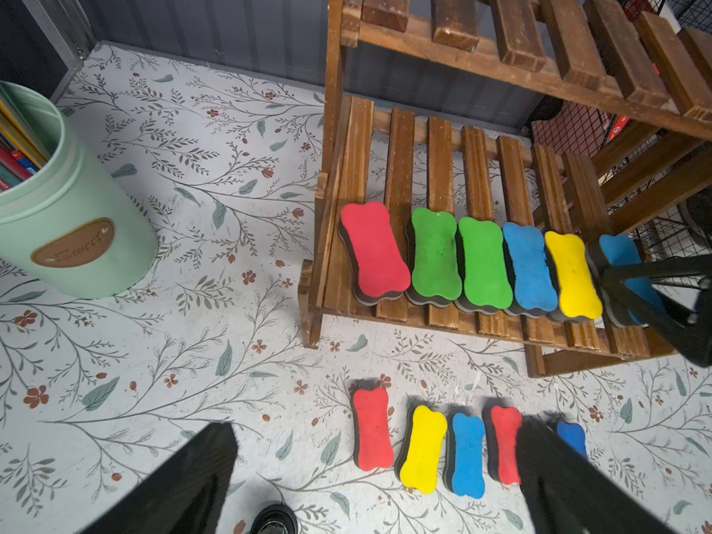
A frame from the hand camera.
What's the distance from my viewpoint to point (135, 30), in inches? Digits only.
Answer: 19.5
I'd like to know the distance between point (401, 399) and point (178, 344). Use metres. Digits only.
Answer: 0.247
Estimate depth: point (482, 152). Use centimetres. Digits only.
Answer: 29.8
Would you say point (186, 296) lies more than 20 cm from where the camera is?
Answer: Yes.
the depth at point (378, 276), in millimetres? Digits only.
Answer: 207
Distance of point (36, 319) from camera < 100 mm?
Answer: No.
